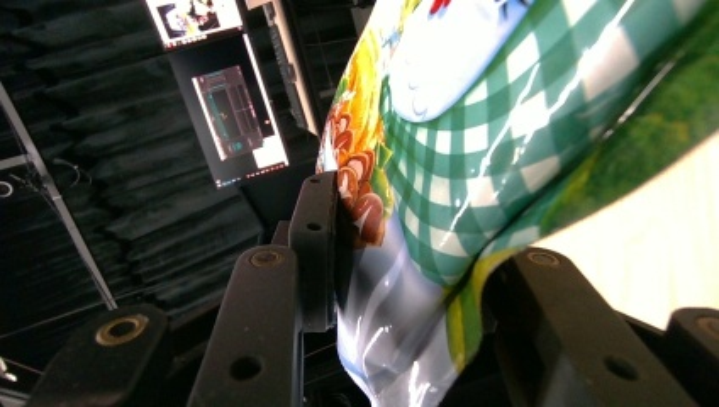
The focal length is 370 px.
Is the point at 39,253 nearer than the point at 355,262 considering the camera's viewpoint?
No

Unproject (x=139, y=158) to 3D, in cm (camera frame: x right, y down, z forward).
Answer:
(-117.0, -24.1, 195.0)

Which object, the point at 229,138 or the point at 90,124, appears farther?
the point at 90,124

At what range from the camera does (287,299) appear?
6.5cm

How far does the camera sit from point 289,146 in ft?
5.442

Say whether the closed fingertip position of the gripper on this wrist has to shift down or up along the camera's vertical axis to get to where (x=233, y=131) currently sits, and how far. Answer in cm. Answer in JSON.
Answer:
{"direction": "up", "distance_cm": 31.6}

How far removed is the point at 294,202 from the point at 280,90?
53.6cm

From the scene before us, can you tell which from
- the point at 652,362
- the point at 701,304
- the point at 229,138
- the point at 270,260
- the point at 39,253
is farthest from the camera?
the point at 39,253

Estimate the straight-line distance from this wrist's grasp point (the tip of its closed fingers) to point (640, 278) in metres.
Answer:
0.280

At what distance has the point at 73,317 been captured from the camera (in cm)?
211.8

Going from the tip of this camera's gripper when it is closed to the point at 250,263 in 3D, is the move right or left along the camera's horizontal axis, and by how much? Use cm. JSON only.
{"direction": "left", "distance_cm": 3.2}

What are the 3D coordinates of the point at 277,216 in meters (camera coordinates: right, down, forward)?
(-0.418, 0.063, 1.870)

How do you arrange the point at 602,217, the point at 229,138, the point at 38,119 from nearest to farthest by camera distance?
the point at 602,217
the point at 229,138
the point at 38,119

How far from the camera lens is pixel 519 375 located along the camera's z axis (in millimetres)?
70

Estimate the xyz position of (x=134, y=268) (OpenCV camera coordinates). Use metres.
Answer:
(-1.300, 0.376, 2.116)

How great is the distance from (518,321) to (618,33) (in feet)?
0.170

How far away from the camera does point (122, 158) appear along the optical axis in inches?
76.37

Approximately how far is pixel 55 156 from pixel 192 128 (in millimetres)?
710

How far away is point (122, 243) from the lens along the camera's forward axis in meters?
2.064

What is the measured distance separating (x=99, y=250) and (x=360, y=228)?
2460 millimetres

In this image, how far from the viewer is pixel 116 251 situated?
2.070 m

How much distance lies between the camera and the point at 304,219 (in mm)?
88

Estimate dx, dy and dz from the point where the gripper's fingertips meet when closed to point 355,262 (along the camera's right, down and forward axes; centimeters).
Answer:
(-1.1, 1.2, -2.2)

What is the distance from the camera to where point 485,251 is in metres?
0.065

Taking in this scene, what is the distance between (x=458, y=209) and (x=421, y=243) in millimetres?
12

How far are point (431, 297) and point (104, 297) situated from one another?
2566 millimetres
